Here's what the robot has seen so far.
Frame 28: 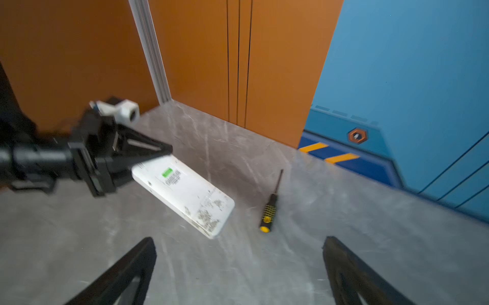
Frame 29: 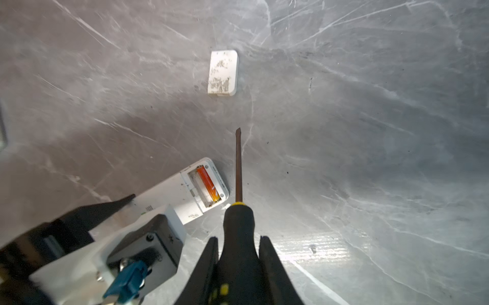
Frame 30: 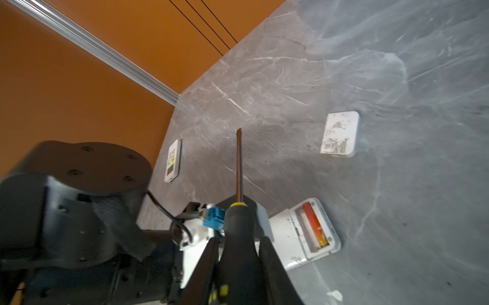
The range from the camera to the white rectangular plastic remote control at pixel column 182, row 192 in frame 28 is 22.6cm.
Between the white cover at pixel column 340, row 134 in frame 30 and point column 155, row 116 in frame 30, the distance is 73.9cm.
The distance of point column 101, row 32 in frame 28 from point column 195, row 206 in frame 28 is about 61.7cm.
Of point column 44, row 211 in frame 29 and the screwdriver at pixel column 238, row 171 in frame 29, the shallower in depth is the screwdriver at pixel column 238, row 171 in frame 29.
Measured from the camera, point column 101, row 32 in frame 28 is 52.2cm away.
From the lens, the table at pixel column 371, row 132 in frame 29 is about 18.5cm away.
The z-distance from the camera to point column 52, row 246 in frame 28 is 35.3cm.
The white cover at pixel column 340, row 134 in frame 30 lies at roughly 21.0cm from the camera.
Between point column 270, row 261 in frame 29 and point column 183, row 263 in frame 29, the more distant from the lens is point column 183, row 263 in frame 29.
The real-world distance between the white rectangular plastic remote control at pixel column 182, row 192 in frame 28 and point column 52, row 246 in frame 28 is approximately 36.1cm.
